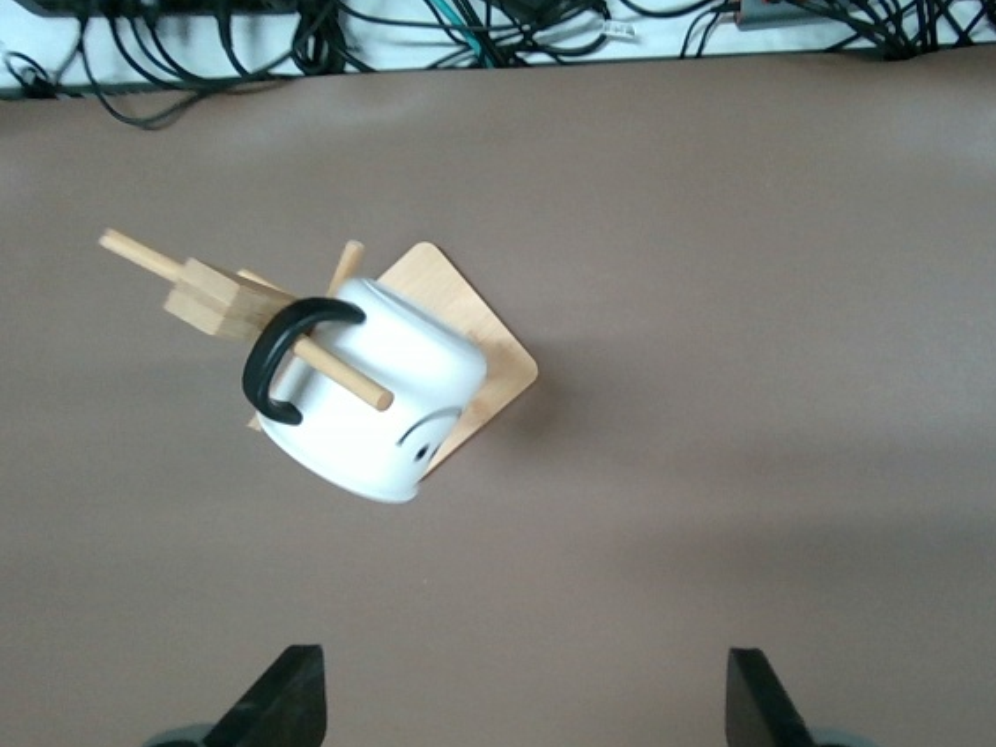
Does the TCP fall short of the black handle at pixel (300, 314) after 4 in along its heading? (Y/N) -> Y.
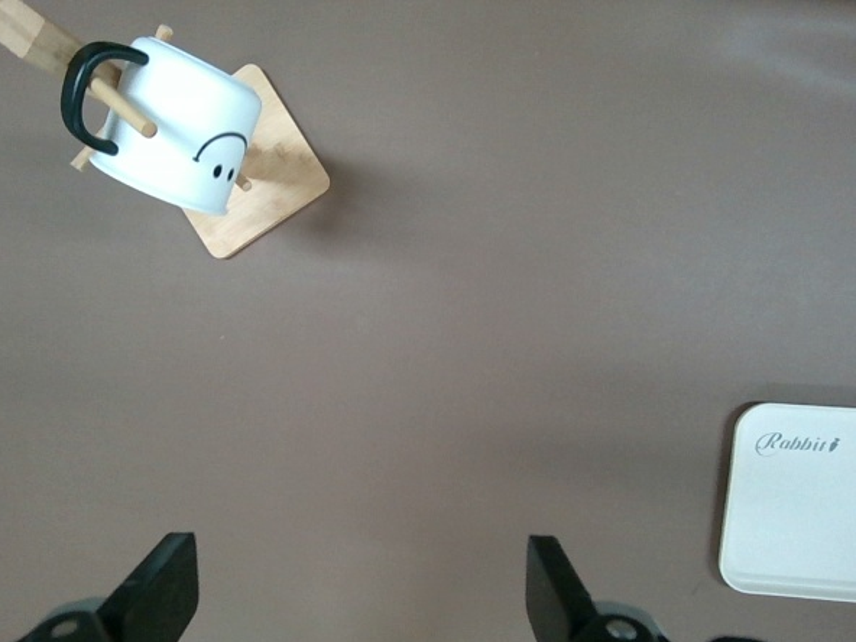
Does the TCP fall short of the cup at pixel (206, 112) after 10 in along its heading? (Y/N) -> N.
